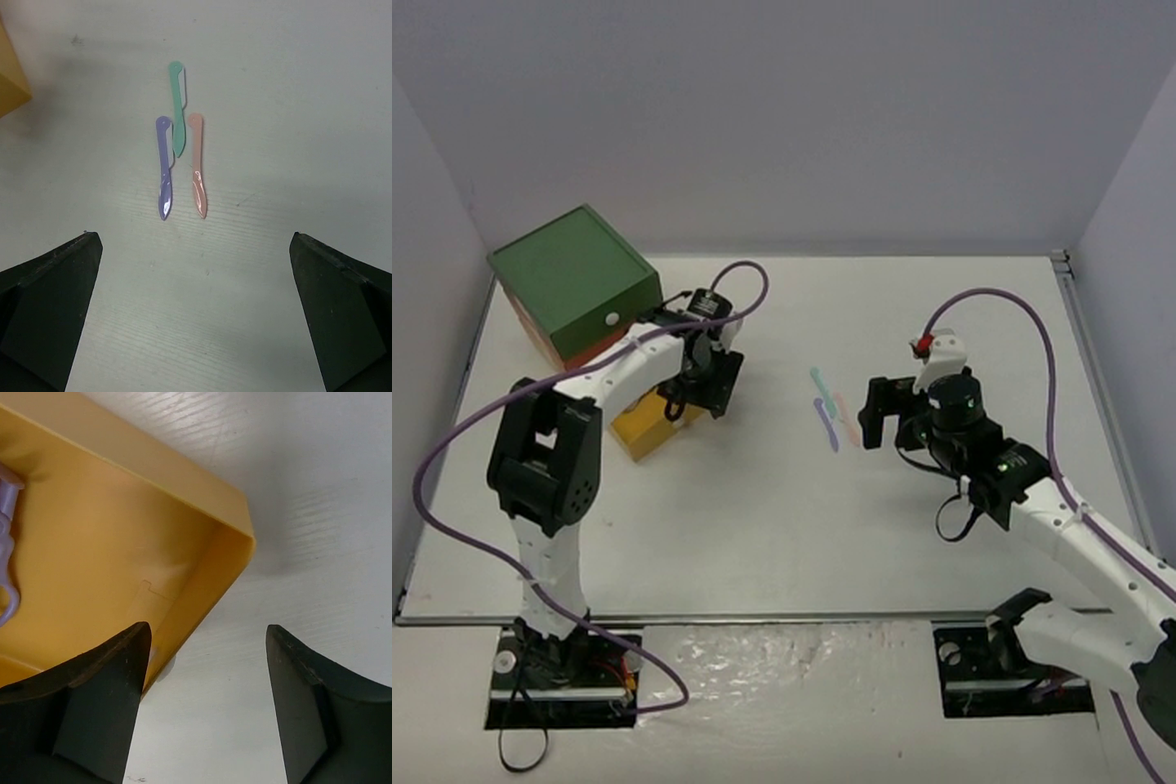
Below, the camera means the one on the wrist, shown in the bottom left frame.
Determine the axial distance between the fingertips and the yellow plastic drawer at (x=110, y=556). Measure in centimeters. Leave out the unit.
4.2
Relative to the gripper, how far over to the left or right is the yellow plastic drawer at (x=110, y=556)? Measure in centimeters. Leave out the unit. Positive means right.
-5.4
